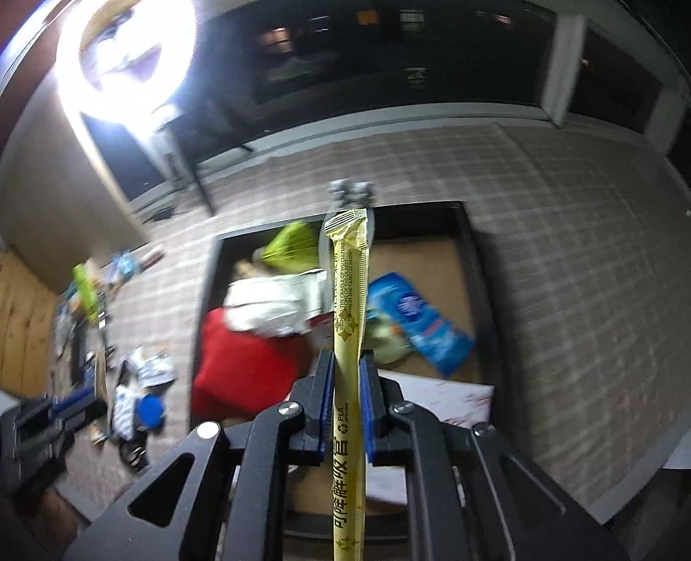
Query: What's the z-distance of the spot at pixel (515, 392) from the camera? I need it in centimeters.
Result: 20.6 cm
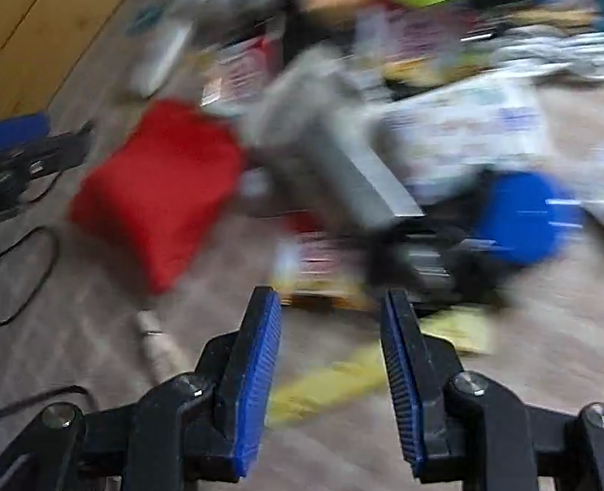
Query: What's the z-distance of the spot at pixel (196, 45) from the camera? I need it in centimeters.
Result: 32.6 cm
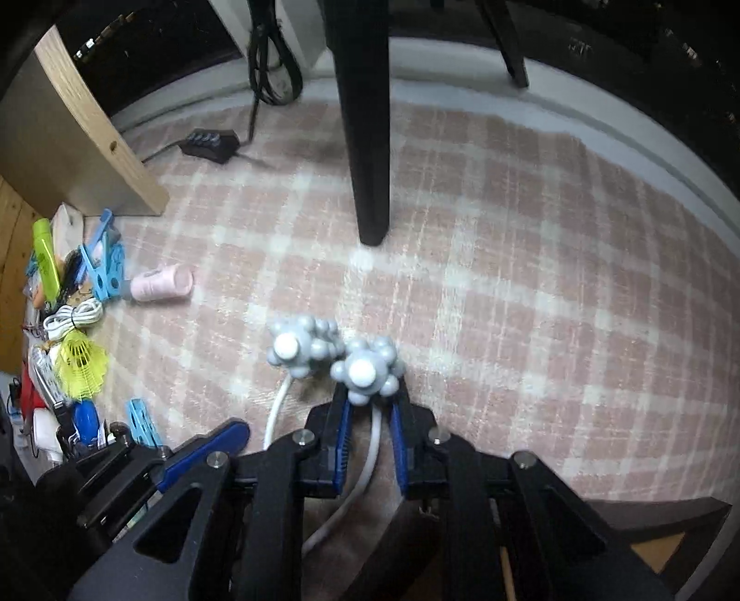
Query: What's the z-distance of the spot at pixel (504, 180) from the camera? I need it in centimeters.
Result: 12.9 cm
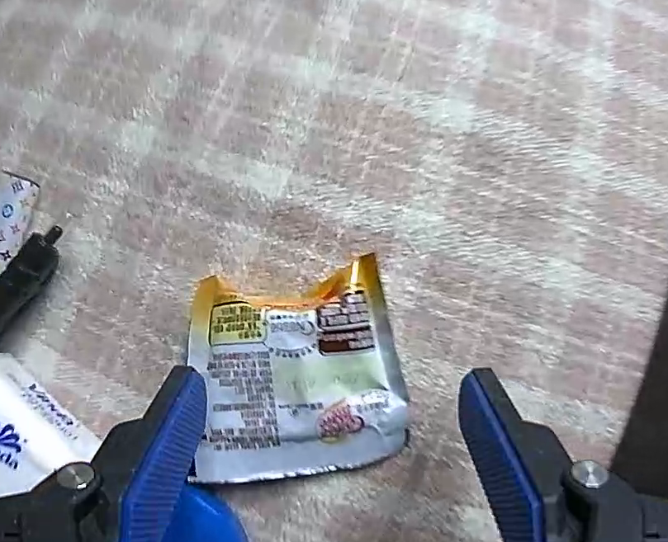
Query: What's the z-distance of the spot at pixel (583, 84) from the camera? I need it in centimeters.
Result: 14.7 cm
